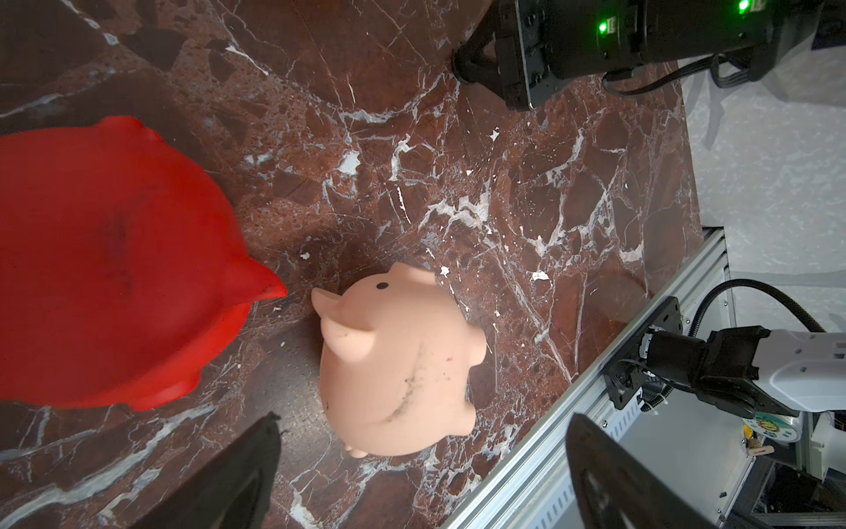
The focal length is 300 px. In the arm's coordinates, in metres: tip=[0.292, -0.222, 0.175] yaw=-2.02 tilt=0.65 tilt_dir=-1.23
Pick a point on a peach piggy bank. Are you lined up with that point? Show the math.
Peach piggy bank: pixel (398, 375)
Spot straight below the gripper: (355, 358)
Error right in the picture ≈ 0.021 m
Error up in the picture ≈ -0.010 m
Picture right, in the arm's axes = (cos(yaw), sin(yaw)) = (cos(-2.02), sin(-2.02)) = (-0.434, -0.901)
Picture up, in the arm's axes = (-sin(yaw), cos(yaw)) = (0.901, -0.434)
Move = error right · picture right + error up · picture up = 0.021 · (-0.434, -0.901) + (-0.010) · (0.901, -0.434) = (-0.018, -0.015) m
Target = tip + move = (0.292, -0.222) + (-0.018, -0.015) = (0.274, -0.237) m
Distance to move = √((-0.018)² + (-0.015)²) = 0.023 m
Lined up (within 0.02 m)? 0.023 ≥ 0.02, so no
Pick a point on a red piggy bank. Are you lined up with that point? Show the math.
Red piggy bank: pixel (105, 274)
Spot straight below the gripper: (355, 358)
Error right in the picture ≈ -0.096 m
Error up in the picture ≈ 0.047 m
Picture right, in the arm's axes = (cos(yaw), sin(yaw)) = (cos(-2.02), sin(-2.02)) = (-0.434, -0.901)
Picture up, in the arm's axes = (-sin(yaw), cos(yaw)) = (0.901, -0.434)
Move = error right · picture right + error up · picture up = -0.096 · (-0.434, -0.901) + 0.047 · (0.901, -0.434) = (0.084, 0.066) m
Target = tip + move = (0.292, -0.222) + (0.084, 0.066) = (0.376, -0.156) m
Distance to move = √(0.084² + 0.066²) = 0.107 m
Lined up (within 0.02 m)? 0.107 ≥ 0.02, so no
